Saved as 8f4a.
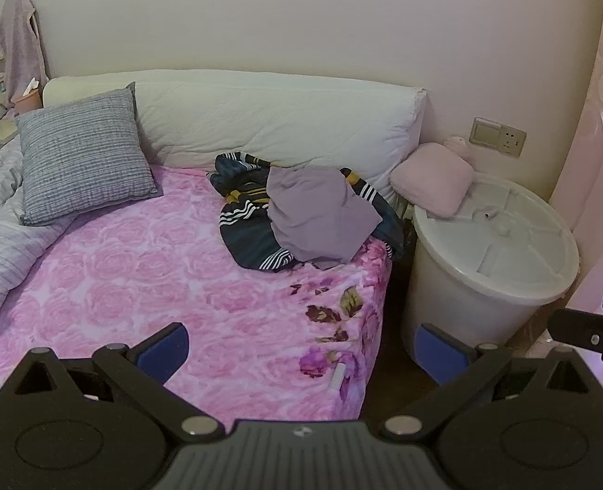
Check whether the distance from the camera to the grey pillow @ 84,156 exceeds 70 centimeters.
Yes

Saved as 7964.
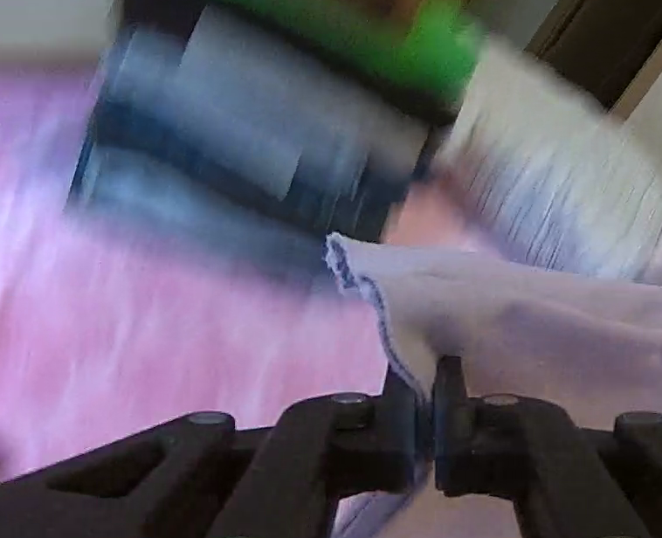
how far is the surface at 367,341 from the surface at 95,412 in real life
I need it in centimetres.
Approximately 29.2 centimeters

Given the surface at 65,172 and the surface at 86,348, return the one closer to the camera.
The surface at 86,348

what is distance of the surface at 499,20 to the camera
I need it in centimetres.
Approximately 377.2 centimeters

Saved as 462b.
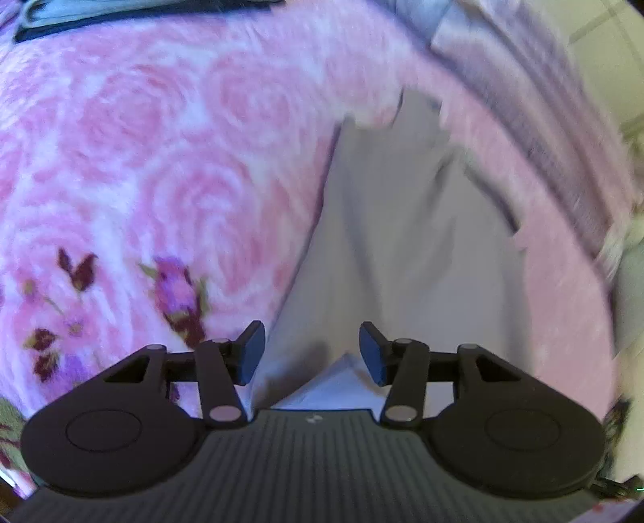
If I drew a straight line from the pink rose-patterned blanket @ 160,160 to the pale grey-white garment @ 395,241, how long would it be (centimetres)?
Approximately 20.3 centimeters

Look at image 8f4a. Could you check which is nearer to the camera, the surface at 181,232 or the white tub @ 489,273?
The white tub @ 489,273

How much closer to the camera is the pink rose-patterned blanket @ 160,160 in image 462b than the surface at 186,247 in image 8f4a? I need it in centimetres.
63.7 centimeters

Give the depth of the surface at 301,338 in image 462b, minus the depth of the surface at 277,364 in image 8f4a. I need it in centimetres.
-39.7 centimeters

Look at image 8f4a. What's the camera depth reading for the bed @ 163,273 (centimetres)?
Approximately 75.8 centimeters

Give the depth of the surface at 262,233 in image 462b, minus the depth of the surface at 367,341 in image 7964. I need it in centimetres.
-42.9 centimeters

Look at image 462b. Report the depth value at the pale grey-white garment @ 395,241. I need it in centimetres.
Approximately 26.1 centimeters

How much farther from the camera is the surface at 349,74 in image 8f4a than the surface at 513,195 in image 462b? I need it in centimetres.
49.0 centimeters

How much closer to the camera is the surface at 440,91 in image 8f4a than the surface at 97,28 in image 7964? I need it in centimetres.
74.5 centimeters

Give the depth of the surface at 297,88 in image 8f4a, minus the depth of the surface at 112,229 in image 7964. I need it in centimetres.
33.1 centimeters

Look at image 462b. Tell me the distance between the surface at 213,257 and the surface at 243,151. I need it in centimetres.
Approximately 8.7 centimeters

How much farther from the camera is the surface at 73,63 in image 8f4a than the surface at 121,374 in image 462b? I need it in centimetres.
109.1 centimeters

